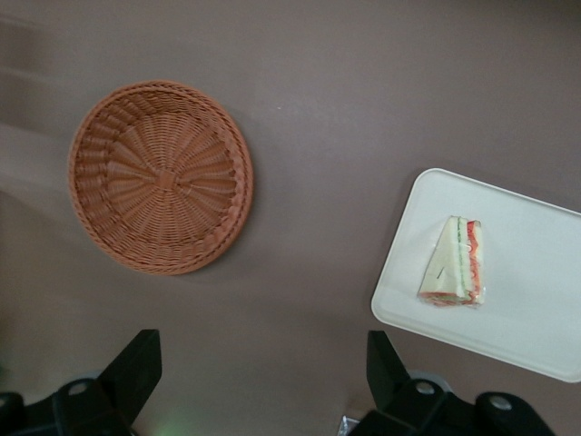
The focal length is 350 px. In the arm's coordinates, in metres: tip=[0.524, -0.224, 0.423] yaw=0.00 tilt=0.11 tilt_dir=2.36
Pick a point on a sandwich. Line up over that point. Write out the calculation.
Sandwich: at (456, 263)
Spot straight below the gripper: (303, 230)
Gap right in the image ≈ 0.219 m
Gap up in the image ≈ -0.040 m
Image right, in the arm's axes = (cos(yaw), sin(yaw)) = (cos(0.00), sin(0.00)) = (1.000, 0.000)
Image up, in the arm's axes = (-sin(yaw), cos(yaw)) = (0.000, 1.000)
Move = gap right × image right + gap up × image up = 0.219 × (1.000, 0.000) + (-0.040) × (0.000, 1.000) = (0.219, -0.040) m
Target = tip + move = (0.524, -0.224) + (0.219, -0.040) = (0.743, -0.264) m
Distance to move = √(0.219² + (-0.040)²) = 0.223 m
Lined up to begin with (within 0.02 m)? 0.223 ≥ 0.02, so no
